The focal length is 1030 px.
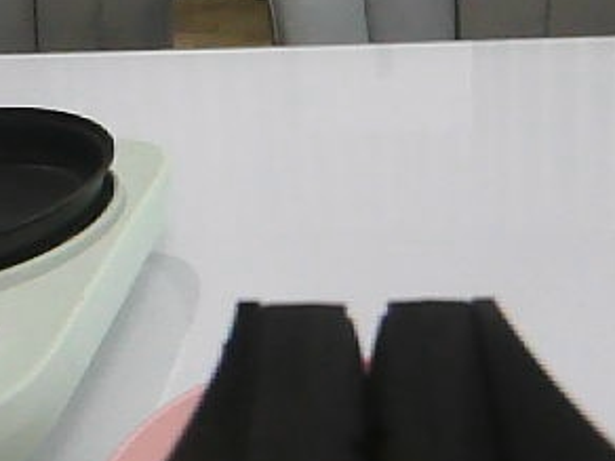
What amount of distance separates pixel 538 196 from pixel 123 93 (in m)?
0.366

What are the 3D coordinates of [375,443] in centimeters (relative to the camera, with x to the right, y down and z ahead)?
(0.6, 1.8, 9.3)

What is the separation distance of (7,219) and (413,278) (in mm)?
207

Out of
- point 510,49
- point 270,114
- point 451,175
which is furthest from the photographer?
point 510,49

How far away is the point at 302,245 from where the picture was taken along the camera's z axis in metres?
0.588

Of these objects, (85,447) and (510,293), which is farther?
(510,293)

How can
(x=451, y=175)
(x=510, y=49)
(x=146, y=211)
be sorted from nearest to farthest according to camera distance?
(x=146, y=211) → (x=451, y=175) → (x=510, y=49)

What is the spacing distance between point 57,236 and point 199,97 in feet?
1.146

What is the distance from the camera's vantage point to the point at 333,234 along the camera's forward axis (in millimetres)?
599

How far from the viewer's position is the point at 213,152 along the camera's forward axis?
0.717 m

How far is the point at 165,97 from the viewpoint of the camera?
0.817 m

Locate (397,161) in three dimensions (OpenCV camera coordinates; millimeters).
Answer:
(59, -46, 685)

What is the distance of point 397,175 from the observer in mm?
664

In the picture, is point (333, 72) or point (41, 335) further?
point (333, 72)

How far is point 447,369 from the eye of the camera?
4.04 inches

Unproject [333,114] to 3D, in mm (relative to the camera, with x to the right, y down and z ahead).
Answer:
(19, -86, 765)

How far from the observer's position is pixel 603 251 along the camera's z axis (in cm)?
56.2

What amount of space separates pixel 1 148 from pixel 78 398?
6.80 inches

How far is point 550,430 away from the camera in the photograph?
0.295 ft

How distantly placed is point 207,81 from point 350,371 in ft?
2.506

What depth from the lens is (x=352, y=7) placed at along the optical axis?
4.221ft

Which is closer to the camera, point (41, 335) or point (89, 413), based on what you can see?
point (41, 335)
